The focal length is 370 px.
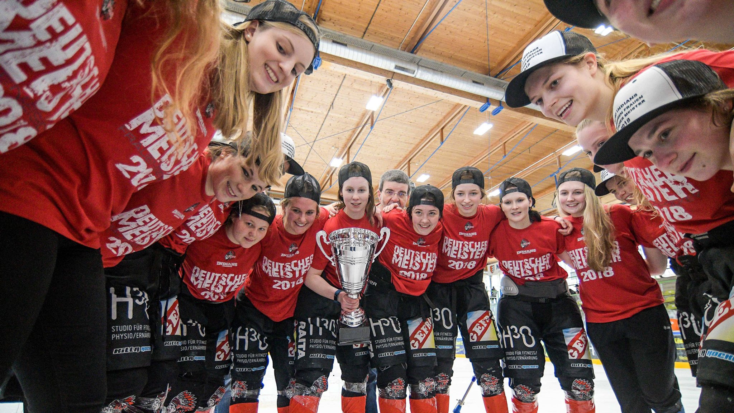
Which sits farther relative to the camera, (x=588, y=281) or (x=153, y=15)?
(x=588, y=281)

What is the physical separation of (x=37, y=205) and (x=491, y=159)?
10.3 meters

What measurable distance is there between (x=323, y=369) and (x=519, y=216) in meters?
1.76

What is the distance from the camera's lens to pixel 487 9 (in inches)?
211

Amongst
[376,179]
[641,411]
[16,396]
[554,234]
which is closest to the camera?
[16,396]

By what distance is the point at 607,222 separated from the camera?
7.94ft

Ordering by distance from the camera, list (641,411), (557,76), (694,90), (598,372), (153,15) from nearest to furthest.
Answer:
(153,15) → (694,90) → (557,76) → (641,411) → (598,372)

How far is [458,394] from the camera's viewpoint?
4.11 metres

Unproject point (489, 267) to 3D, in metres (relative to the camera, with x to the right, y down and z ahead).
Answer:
(2.81, 1.42, 8.44)

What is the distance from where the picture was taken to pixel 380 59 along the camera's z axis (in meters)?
5.68

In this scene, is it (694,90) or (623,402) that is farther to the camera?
(623,402)

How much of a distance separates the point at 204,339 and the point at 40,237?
200cm

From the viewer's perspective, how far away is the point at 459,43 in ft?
19.7

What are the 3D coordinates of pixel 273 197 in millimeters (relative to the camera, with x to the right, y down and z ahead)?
(-3248, -304, 12688)

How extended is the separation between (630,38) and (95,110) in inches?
294

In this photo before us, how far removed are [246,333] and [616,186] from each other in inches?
108

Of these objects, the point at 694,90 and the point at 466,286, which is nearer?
the point at 694,90

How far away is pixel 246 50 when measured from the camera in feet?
3.86

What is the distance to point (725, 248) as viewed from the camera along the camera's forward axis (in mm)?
1330

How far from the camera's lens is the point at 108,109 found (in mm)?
784

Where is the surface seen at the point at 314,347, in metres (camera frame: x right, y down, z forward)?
(-0.34, 0.93, 2.41)

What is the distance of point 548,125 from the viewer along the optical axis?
7.48 metres

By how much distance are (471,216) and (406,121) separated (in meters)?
5.97
